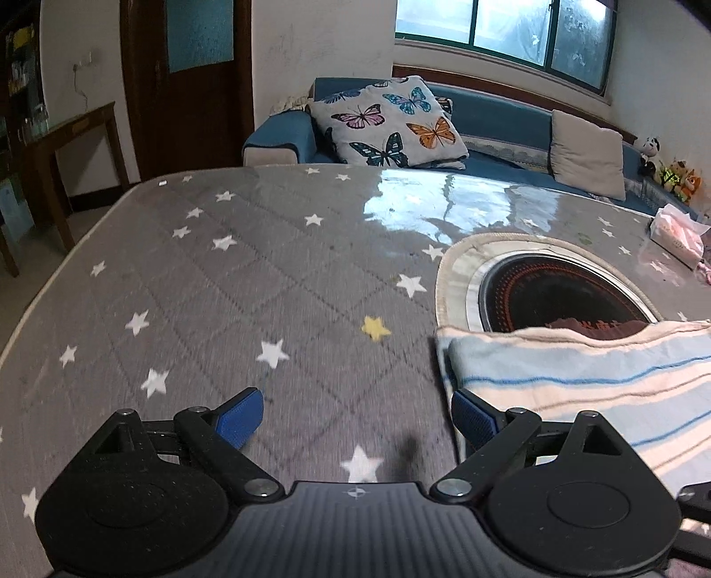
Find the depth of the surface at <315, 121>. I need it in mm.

1326 mm.

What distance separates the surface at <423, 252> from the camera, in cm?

31.6 cm.

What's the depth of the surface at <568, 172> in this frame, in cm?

151.0 cm.

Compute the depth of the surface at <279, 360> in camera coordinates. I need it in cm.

21.6 cm.

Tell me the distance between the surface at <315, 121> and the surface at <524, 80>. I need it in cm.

176.0 cm.

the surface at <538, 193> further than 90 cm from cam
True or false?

False.

